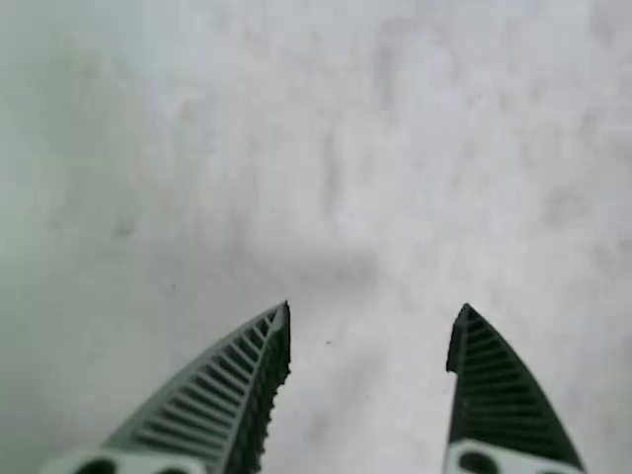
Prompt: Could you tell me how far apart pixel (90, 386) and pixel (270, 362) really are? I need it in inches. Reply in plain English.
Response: They're about 4.0 in apart.

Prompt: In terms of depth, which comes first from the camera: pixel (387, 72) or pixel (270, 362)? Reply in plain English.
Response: Closer: pixel (270, 362)

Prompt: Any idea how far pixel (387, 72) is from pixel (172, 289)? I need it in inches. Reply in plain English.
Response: Roughly 4.3 in.

